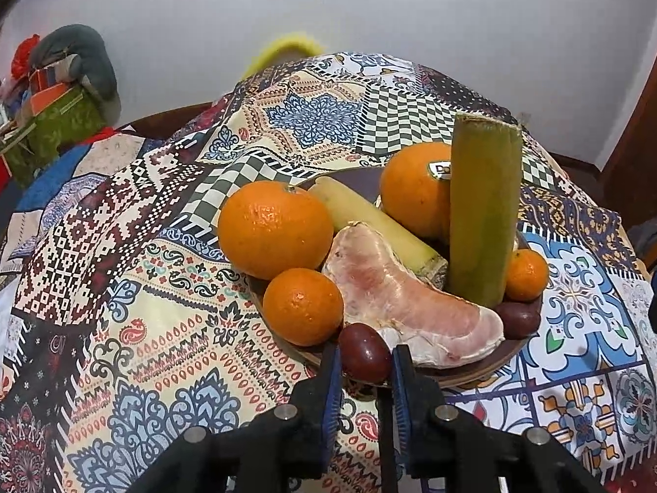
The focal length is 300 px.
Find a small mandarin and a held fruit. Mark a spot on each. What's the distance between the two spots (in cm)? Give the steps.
Small mandarin: at (303, 306), depth ≈ 12.4 cm
Held fruit: at (365, 355), depth ≈ 12.0 cm
Difference across the image ≈ 3.2 cm
Depth difference = 12.4 - 12.0 = 0.4 cm
Total distance = sqrt(difference across the image^2 + depth difference^2) = sqrt(3.2^2 + 0.4^2) = 3.2 cm
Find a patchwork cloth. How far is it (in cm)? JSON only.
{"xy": [149, 281], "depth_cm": 14.3}
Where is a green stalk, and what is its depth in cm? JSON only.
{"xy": [482, 208], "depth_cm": 13.0}
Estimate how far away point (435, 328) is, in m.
0.128
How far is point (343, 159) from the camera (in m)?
0.290
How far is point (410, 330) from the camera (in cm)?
13.0
